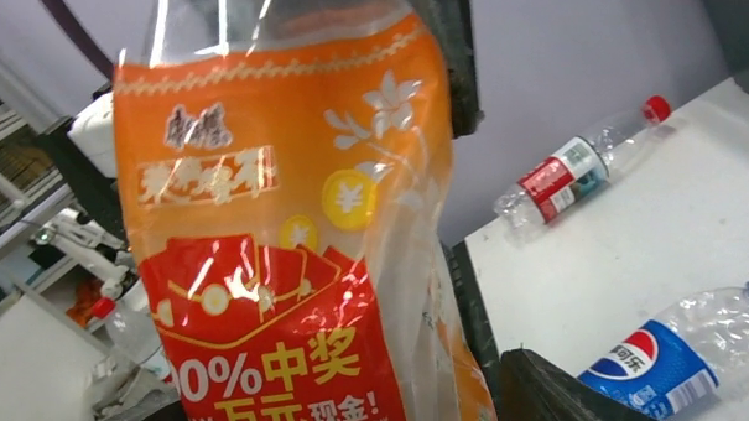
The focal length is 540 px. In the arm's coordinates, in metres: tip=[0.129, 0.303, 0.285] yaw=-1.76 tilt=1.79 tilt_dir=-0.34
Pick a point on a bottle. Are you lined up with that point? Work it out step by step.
Bottle: pixel (692, 353)
Where the gripper would land, going straight down: below the picture
Offset right in the picture ≈ 0.090 m
Offset up in the picture ≈ 0.169 m
Picture right, in the arm's axes = (cos(yaw), sin(yaw)) = (cos(-1.76), sin(-1.76)) = (-0.188, -0.982)
Picture up, in the arm's axes = (-sin(yaw), cos(yaw)) = (0.982, -0.188)
Move = offset right × picture right + offset up × picture up = 0.090 × (-0.188, -0.982) + 0.169 × (0.982, -0.188) = (0.149, -0.120) m
Goal = tip + move = (0.129, 0.303) + (0.149, -0.120) = (0.278, 0.183) m
Length of the move = √(0.149² + (-0.120)²) = 0.191 m
Lined up (within 0.02 m)? 0.191 ≥ 0.02, so no
